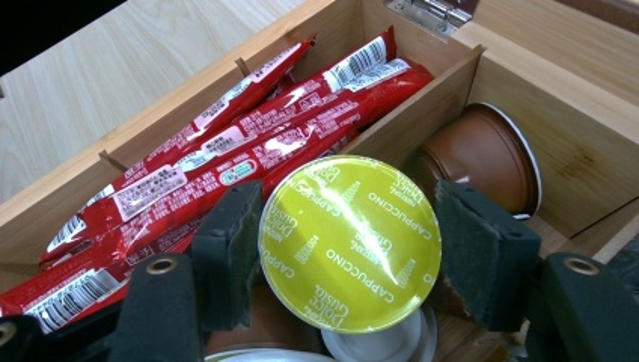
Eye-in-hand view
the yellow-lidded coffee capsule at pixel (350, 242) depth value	80 mm.
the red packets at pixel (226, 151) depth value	122 mm.
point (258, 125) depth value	133 mm.
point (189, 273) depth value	61 mm.
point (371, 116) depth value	131 mm.
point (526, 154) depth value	115 mm.
